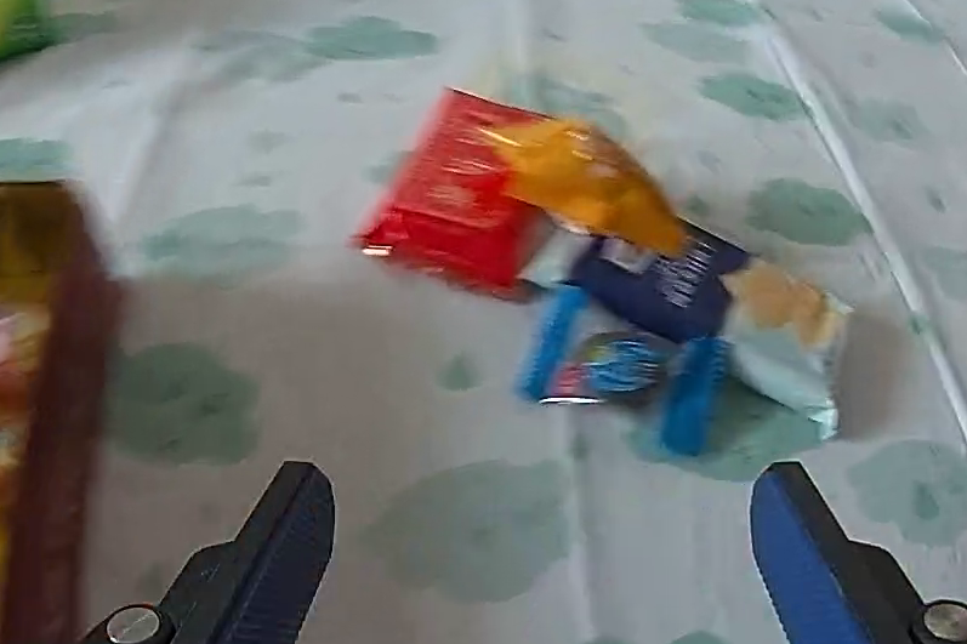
Sanity check: how long is the orange packet seen at <595, 186> really? Answer: It's about 87 mm long.
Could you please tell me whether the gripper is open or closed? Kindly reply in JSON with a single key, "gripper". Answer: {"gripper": "open"}
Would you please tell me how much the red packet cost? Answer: I'm sorry, but the photo doesn't show what the red packet cost.
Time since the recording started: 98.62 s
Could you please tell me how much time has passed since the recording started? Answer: 98.62 s have passed since the recording started.
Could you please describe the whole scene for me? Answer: Several colourful wrapped packets lie in a small pile on a pale cloth with a green blotchy pattern. Two gripper fingers reach in from the bottom of the view, and part of a dark reddish-brown object shows at the left edge. The picture is somewhat blurred.
What gripper opening do I need for the orange packet seen at <595, 186>? Answer: That'd be about 36 mm.
